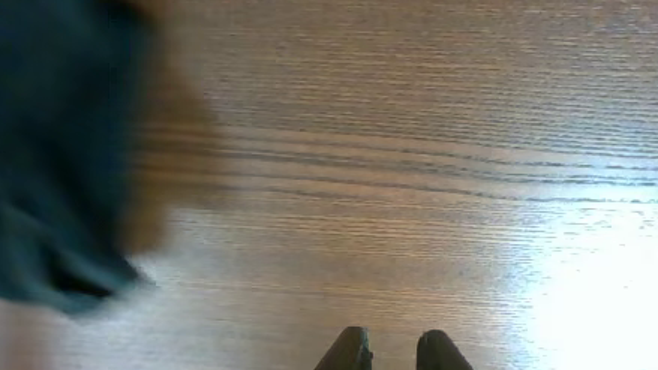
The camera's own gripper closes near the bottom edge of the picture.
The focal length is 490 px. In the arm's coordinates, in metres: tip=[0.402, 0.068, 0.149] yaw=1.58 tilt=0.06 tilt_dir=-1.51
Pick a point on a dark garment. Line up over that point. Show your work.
Dark garment: pixel (27, 39)
Where the gripper would land: (412, 111)
Error right in the image ≈ -0.189 m
Error up in the image ≈ 0.034 m
Image right, in the arm's axes = (cos(yaw), sin(yaw)) = (cos(1.58), sin(1.58)) = (-0.009, 1.000)
Image up, in the arm's axes = (-sin(yaw), cos(yaw)) = (-1.000, -0.009)
Move = error right × image right + error up × image up = -0.189 × (-0.009, 1.000) + 0.034 × (-1.000, -0.009) = (-0.032, -0.189) m
New position = tip + move = (0.402, 0.068) + (-0.032, -0.189) = (0.370, -0.121) m
Length of the move = √((-0.032)² + (-0.189)²) = 0.192 m
Lined up to begin with (within 0.02 m)? 0.192 ≥ 0.02, so no
